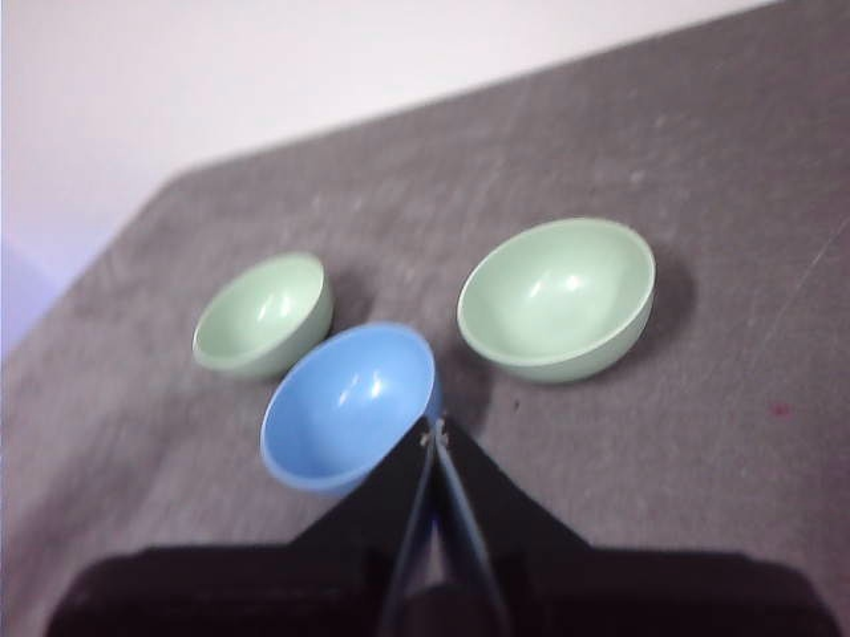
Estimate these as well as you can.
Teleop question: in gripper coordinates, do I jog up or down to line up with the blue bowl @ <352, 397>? down
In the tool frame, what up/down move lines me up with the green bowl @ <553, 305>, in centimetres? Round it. 9 cm down
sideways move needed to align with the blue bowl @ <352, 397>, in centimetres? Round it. 7 cm to the left
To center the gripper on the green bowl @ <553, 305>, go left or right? right
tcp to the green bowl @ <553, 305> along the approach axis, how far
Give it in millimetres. 321 mm
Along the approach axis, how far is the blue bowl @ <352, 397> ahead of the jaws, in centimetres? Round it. 31 cm
